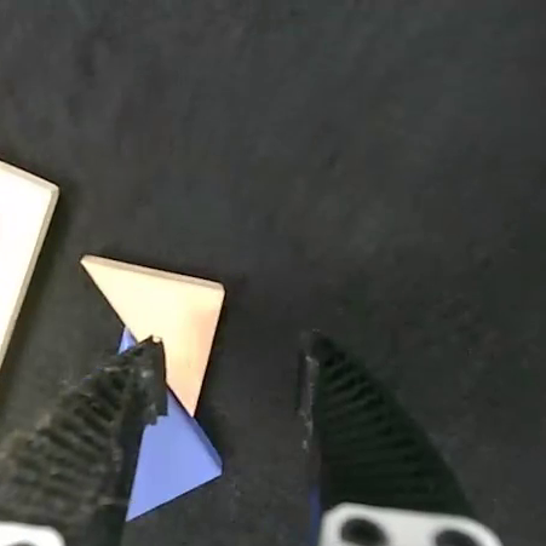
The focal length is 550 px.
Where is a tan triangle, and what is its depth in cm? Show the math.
Location: (174, 308)
Opposite edges: (135, 338), (212, 282)
Apparent size = sqrt((212 - 135)^2 + (338 - 282)^2) = 95 px
True size ≈ 2.4 cm
Distance from the camera = focal length * true size / apparent size = 550 * 2.4 / 95 = 13.9 cm
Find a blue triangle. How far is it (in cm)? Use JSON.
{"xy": [179, 460], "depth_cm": 15.0}
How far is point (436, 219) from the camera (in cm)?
13.8
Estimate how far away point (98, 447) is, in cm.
9.5
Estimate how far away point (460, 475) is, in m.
0.160
